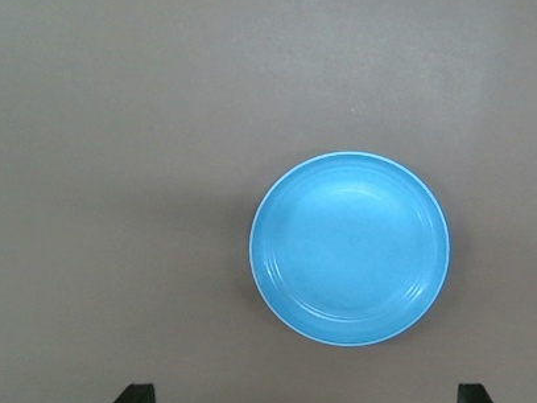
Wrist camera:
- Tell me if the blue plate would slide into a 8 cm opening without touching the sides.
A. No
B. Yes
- A.
